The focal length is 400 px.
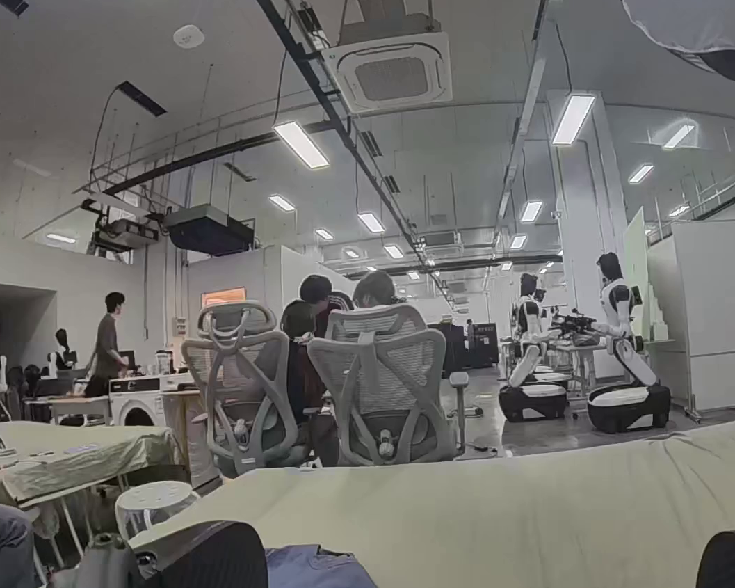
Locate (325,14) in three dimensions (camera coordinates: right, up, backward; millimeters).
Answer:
(-795, 3652, -4511)

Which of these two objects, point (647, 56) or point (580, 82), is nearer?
point (647, 56)

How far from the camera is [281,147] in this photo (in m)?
7.587

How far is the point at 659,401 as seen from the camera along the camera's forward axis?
2434 millimetres

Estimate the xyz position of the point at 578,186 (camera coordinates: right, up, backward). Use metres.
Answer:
(3.353, 1.880, -5.759)

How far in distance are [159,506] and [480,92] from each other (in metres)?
6.836

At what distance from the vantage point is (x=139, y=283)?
7332 mm

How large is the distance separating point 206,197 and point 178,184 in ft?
2.274

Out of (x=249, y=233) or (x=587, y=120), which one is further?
(x=249, y=233)

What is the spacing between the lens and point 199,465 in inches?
97.75

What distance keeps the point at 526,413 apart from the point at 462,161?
19.551ft

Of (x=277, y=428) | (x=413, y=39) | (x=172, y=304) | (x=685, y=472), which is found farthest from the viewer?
(x=172, y=304)

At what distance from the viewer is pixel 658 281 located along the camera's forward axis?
3.132m

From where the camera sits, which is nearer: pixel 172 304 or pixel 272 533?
pixel 272 533

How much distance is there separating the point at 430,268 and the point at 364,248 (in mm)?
1605

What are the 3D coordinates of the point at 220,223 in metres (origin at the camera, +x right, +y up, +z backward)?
(-2.609, 1.239, -6.727)

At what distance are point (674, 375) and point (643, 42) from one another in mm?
4798

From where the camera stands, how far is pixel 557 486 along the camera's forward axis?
2.799ft

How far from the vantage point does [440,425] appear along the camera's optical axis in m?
1.468

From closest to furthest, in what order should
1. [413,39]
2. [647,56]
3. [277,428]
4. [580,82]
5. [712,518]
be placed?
1. [712,518]
2. [277,428]
3. [413,39]
4. [647,56]
5. [580,82]

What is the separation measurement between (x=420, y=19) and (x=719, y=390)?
407.5 cm

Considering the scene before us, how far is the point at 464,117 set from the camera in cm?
674.6

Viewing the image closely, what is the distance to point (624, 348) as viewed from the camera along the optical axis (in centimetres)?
275.2
